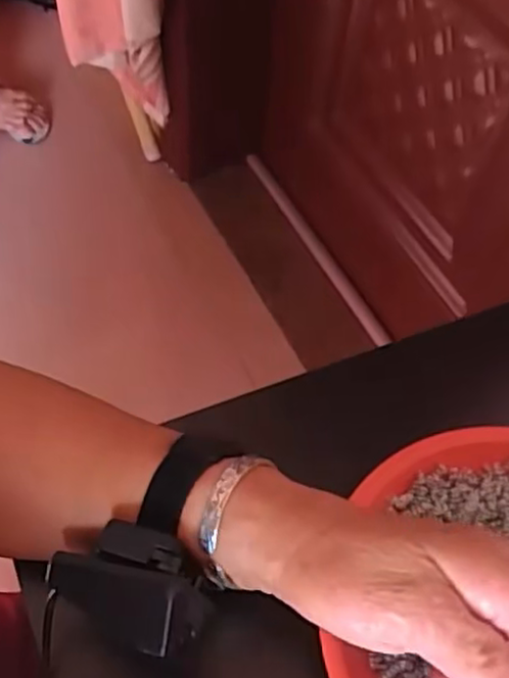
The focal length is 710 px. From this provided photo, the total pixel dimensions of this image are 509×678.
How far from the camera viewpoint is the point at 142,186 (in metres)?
1.553

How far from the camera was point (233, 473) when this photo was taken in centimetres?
28.5

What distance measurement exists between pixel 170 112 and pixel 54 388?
3.885 ft

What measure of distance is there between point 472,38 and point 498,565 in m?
0.825

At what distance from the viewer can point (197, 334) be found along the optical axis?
4.837 ft

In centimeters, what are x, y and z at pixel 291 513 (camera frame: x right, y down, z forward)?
(1.3, 6.7, 26.9)

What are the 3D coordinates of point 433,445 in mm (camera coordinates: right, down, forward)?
(92, 57, 376)

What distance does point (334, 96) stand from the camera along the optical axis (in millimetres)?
1305

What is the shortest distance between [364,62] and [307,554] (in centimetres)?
107.0

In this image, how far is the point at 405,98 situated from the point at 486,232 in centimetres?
23.5

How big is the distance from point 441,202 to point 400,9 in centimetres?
27.4

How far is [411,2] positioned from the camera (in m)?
1.035

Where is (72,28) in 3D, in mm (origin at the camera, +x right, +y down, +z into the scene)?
(-316, -526, 1239)

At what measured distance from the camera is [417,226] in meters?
1.165

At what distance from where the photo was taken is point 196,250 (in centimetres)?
149.9

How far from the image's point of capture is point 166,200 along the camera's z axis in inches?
60.68

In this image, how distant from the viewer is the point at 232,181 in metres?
1.587
